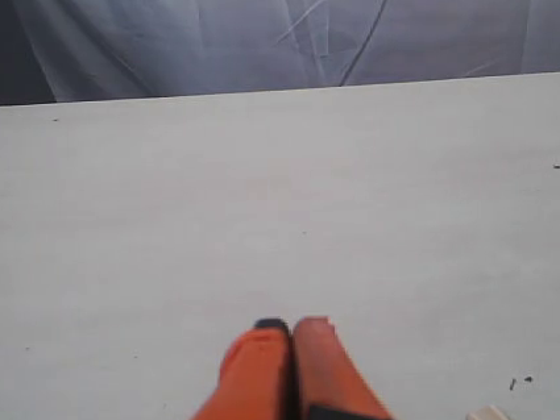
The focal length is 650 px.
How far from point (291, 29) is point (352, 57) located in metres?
0.09

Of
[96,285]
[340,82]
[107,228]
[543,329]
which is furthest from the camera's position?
[340,82]

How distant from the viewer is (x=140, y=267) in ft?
1.45

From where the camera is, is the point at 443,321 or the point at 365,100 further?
the point at 365,100

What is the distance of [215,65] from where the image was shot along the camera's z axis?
82.7cm

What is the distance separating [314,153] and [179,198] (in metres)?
0.13

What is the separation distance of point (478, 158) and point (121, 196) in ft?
0.98

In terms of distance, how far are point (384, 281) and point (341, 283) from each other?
2.7cm

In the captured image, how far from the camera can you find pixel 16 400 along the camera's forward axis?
1.157ft

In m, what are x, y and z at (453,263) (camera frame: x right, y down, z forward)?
(0.116, 0.036, 0.431)

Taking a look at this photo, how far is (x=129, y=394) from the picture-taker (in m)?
0.35

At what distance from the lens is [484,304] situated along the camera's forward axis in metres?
0.40

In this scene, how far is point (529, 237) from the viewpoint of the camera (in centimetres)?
45.3

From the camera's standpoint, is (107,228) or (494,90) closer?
(107,228)

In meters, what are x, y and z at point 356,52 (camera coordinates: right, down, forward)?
(0.097, -0.200, 0.814)

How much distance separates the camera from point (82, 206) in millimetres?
509

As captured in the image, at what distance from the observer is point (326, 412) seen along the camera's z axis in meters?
0.08

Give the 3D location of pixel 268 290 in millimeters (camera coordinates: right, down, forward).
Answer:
(-8, 52, 418)

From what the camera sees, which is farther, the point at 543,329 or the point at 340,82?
the point at 340,82

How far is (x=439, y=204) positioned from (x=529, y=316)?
12.5 centimetres

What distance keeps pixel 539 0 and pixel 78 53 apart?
60.6 cm

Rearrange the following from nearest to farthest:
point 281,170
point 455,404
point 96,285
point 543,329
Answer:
point 455,404, point 543,329, point 96,285, point 281,170

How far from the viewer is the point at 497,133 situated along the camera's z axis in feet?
1.91
